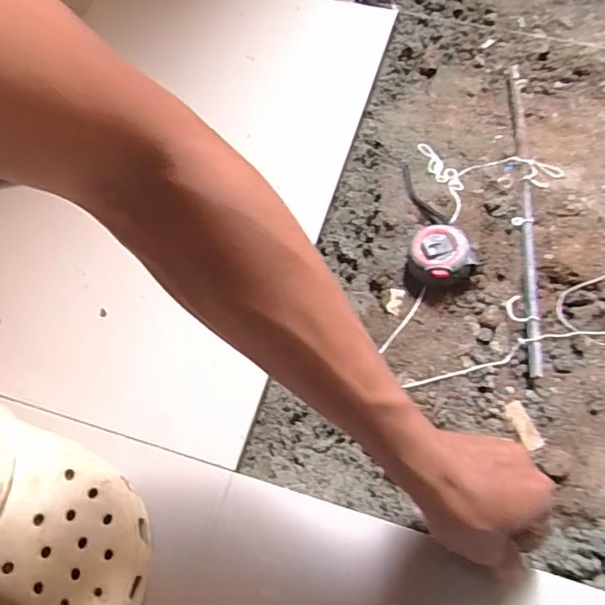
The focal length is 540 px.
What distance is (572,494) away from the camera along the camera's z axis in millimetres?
447

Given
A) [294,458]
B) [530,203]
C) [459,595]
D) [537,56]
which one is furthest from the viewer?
[537,56]

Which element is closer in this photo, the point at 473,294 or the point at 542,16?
the point at 473,294

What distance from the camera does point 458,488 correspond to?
1.000ft

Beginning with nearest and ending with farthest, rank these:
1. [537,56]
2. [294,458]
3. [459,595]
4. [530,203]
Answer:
[459,595] → [294,458] → [530,203] → [537,56]

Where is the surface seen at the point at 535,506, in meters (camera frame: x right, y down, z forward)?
(0.143, 0.125, 0.329)

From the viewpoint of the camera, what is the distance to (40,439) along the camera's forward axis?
1.371 ft

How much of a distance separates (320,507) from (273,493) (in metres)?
0.039

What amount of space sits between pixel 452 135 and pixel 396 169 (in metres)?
0.089

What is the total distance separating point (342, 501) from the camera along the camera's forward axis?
427 millimetres

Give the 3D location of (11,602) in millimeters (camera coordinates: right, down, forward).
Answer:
(-196, 202, 360)

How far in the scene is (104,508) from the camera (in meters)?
0.392

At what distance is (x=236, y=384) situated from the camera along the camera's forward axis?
46.8cm

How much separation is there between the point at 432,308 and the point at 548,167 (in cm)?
22.5

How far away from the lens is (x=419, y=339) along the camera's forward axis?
52.9 cm

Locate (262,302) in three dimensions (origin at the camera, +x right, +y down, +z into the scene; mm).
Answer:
(-20, 0, 263)

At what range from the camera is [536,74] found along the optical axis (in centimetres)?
67.7

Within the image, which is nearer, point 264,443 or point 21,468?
point 21,468

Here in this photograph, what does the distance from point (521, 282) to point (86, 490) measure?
440mm

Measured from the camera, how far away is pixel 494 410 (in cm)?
48.7

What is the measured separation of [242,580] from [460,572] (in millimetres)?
164

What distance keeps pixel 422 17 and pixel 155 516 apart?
68.8 cm

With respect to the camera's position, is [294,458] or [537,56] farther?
[537,56]
